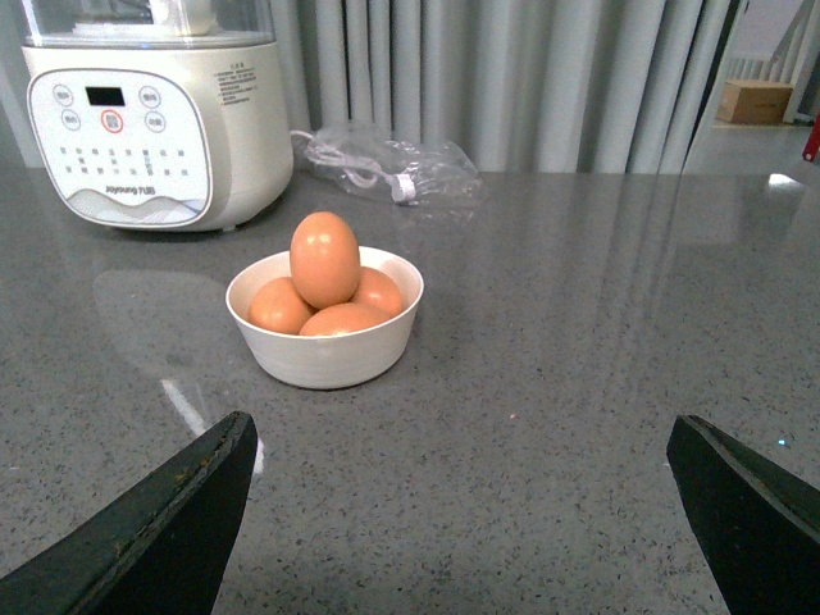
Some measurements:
Prompt: If the camera had to dodge the white kitchen appliance at (154, 117), which way should it dodge, left or right?
Response: right

Prompt: Which would survive longer if the image were gradually cropped from the right: the white kitchen appliance at (154, 117) or the topmost egg at (324, 258)?
Response: the white kitchen appliance

